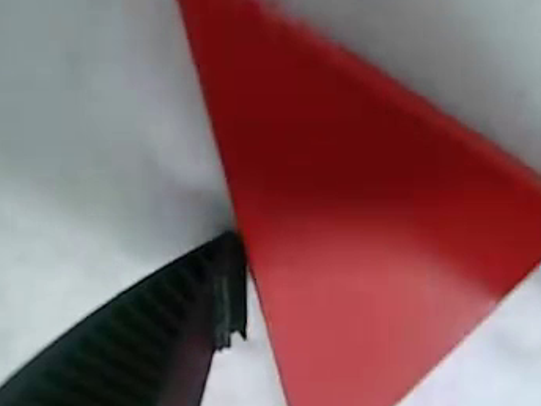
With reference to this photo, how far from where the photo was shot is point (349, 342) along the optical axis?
0.126 meters

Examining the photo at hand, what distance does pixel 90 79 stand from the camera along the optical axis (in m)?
0.106

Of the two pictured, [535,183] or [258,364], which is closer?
[535,183]

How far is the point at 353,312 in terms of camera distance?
0.122 metres

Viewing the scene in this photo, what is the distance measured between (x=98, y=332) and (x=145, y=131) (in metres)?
0.031

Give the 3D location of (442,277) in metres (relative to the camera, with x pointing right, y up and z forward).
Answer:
(0.028, -0.012, 0.116)

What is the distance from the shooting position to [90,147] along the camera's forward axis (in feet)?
0.370

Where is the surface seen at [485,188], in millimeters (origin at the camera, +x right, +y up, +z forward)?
(32, 2, 107)

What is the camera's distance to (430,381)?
13.7 centimetres

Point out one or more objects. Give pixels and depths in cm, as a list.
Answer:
- red triangle (357, 188): 10.9 cm

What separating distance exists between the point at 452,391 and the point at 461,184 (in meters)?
0.049

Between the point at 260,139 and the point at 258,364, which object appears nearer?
the point at 260,139

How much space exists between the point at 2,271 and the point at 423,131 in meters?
0.077

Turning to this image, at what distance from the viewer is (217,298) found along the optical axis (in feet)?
0.384

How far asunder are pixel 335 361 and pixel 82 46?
6.9 centimetres

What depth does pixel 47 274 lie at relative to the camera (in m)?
0.128

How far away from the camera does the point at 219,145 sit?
0.107 metres
